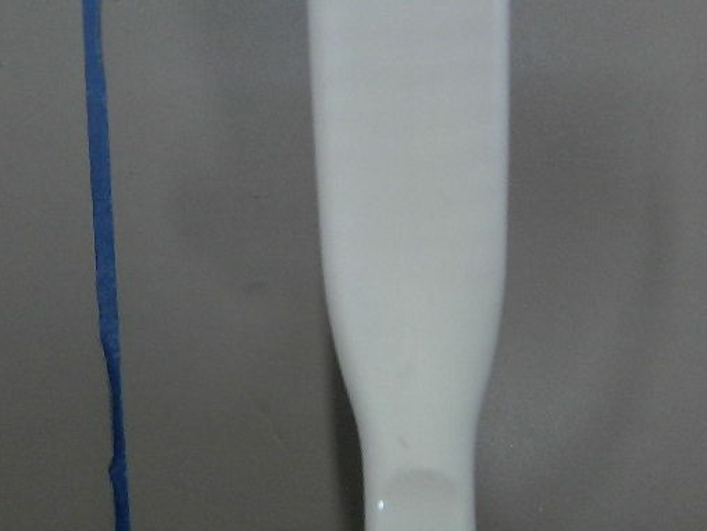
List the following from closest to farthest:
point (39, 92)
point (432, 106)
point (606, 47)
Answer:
point (432, 106)
point (606, 47)
point (39, 92)

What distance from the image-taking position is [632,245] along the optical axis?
0.286m

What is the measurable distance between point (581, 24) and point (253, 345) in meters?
0.206

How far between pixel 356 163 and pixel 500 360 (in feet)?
0.613

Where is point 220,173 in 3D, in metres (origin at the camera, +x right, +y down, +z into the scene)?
(-0.062, -0.043, 0.298)

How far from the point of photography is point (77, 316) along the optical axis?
309 mm

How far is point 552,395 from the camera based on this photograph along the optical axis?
0.295 metres

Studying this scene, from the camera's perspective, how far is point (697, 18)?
0.905 feet

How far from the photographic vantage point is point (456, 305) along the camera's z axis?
5.32 inches

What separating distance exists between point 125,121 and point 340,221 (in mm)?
201

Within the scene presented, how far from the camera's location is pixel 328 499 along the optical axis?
307 millimetres

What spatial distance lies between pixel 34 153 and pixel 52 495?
0.547 feet

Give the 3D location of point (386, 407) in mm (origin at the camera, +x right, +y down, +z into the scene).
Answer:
(7, 31, 138)

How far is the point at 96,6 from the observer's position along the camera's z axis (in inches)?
11.64

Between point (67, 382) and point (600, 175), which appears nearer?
point (600, 175)

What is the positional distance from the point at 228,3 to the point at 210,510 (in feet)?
0.783

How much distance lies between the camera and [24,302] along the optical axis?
12.22 inches

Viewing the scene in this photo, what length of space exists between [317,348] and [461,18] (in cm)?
19.7

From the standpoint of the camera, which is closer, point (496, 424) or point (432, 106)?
point (432, 106)

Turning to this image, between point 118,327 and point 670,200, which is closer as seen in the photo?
point 670,200

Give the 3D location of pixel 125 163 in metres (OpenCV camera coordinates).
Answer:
(-0.106, -0.048, 0.301)

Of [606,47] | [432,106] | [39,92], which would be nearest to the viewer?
[432,106]

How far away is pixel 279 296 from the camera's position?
11.84 inches
